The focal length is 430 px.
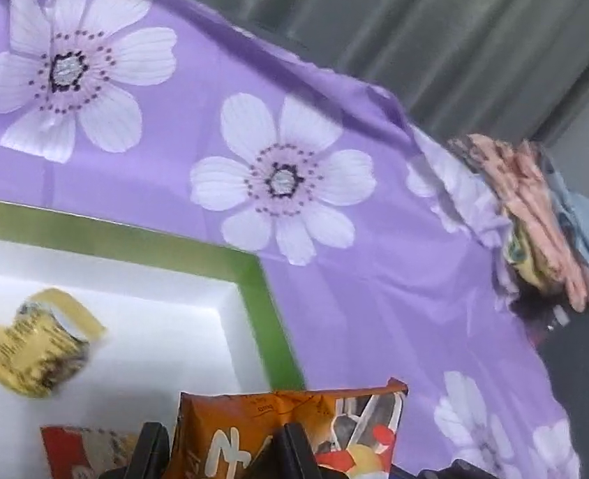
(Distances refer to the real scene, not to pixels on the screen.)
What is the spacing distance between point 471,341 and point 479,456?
0.853 ft

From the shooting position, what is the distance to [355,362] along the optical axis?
0.423m

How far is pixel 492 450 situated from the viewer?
0.479 meters

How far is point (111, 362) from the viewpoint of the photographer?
27.1cm

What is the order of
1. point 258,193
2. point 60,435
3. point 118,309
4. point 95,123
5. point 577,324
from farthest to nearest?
point 577,324 → point 258,193 → point 95,123 → point 118,309 → point 60,435

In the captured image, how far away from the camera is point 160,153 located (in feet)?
1.599

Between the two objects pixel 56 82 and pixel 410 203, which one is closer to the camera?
pixel 56 82

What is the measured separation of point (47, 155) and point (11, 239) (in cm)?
22.6

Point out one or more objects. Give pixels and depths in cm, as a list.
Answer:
- white box (61, 294): 23.7 cm

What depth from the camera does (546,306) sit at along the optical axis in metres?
0.764

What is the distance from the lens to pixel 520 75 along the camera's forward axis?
44.90 inches

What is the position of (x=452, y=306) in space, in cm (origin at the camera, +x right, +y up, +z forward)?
(25.9, -9.9, 66.0)

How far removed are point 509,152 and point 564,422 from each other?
0.513 m

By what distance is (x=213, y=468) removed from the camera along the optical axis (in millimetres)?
94

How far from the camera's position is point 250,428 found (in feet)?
0.344

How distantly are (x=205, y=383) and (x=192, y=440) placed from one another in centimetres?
21.8

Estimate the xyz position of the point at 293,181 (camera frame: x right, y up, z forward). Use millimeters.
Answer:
(0, 76, 562)

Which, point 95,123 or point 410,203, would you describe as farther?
point 410,203
